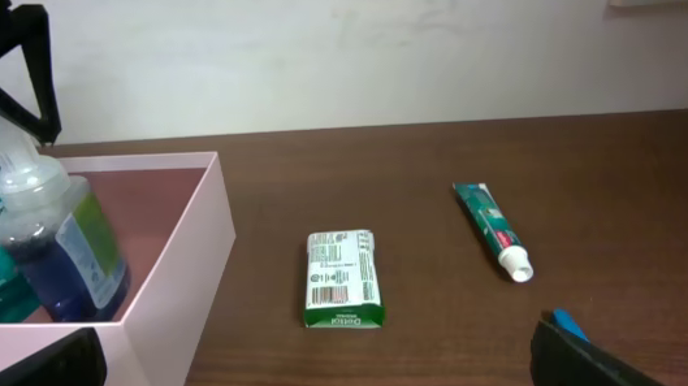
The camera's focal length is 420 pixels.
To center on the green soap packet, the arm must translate right.
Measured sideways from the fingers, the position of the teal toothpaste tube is six inches right.
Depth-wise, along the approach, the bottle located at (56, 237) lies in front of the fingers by eight inches.
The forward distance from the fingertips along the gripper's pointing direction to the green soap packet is six inches.
